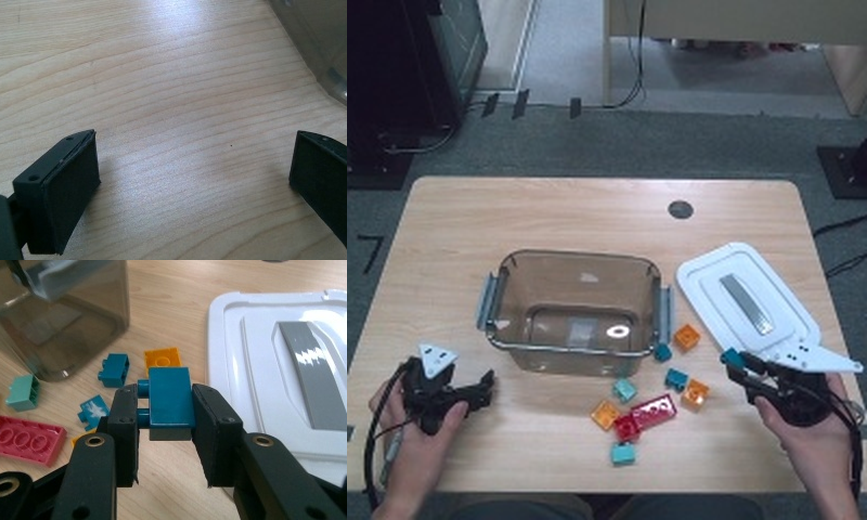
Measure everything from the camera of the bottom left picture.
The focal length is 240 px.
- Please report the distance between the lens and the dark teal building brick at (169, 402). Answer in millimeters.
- 100 millimeters.
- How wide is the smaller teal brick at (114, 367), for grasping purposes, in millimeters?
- 27 millimeters.
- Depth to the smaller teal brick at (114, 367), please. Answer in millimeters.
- 221 millimeters.
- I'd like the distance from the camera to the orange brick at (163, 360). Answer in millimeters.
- 213 millimeters.
